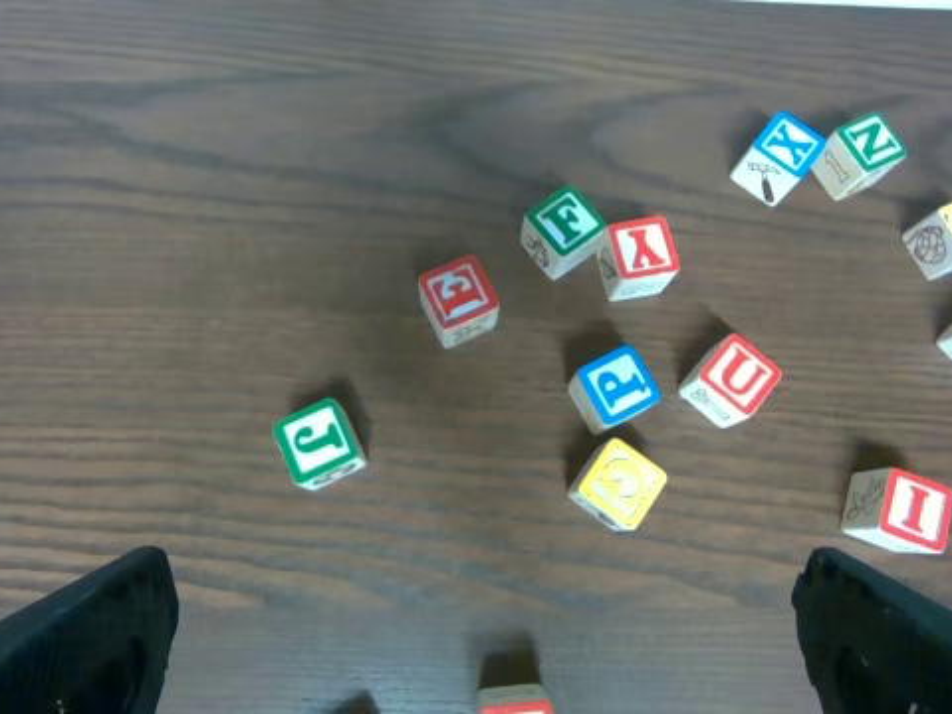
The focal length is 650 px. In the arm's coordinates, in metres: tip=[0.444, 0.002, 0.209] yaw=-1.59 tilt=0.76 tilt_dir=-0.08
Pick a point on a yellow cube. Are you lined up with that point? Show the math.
Yellow cube: at (619, 484)
Going straight down, the gripper lands at: (451, 567)
Gap right in the picture ≈ 0.072 m
Gap up in the picture ≈ 0.035 m
Picture right, in the arm's axes = (cos(yaw), sin(yaw)) = (cos(-1.59), sin(-1.59)) = (-0.019, -1.000)
Picture up, in the arm's axes = (-sin(yaw), cos(yaw)) = (1.000, -0.019)
Move = gap right · picture right + gap up · picture up = 0.072 · (-0.019, -1.000) + 0.035 · (1.000, -0.019) = (0.034, -0.073) m
Target = tip + move = (0.444, 0.002) + (0.034, -0.073) = (0.478, -0.071) m
Distance to move = √(0.034² + (-0.073)²) = 0.081 m
Lined up (within 0.02 m)? 0.081 ≥ 0.02, so no
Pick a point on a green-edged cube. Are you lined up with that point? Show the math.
Green-edged cube: at (314, 435)
Going straight down, the gripper lands at: (451, 567)
Gap right in the picture ≈ -0.062 m
Gap up in the picture ≈ 0.056 m
Picture right, in the arm's axes = (cos(yaw), sin(yaw)) = (cos(-1.59), sin(-1.59)) = (-0.019, -1.000)
Picture up, in the arm's axes = (-sin(yaw), cos(yaw)) = (1.000, -0.019)
Move = gap right · picture right + gap up · picture up = -0.062 · (-0.019, -1.000) + 0.056 · (1.000, -0.019) = (0.057, 0.061) m
Target = tip + move = (0.444, 0.002) + (0.057, 0.061) = (0.501, 0.063) m
Distance to move = √(0.057² + 0.061²) = 0.083 m
Lined up (within 0.02 m)? 0.083 ≥ 0.02, so no
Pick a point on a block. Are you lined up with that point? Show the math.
Block: at (897, 514)
Going straight down, the gripper lands at: (451, 567)
Gap right in the picture ≈ 0.197 m
Gap up in the picture ≈ 0.023 m
Picture right, in the arm's axes = (cos(yaw), sin(yaw)) = (cos(-1.59), sin(-1.59)) = (-0.019, -1.000)
Picture up, in the arm's axes = (-sin(yaw), cos(yaw)) = (1.000, -0.019)
Move = gap right · picture right + gap up · picture up = 0.197 · (-0.019, -1.000) + 0.023 · (1.000, -0.019) = (0.019, -0.197) m
Target = tip + move = (0.444, 0.002) + (0.019, -0.197) = (0.463, -0.195) m
Distance to move = √(0.019² + (-0.197)²) = 0.198 m
Lined up (within 0.02 m)? 0.198 ≥ 0.02, so no
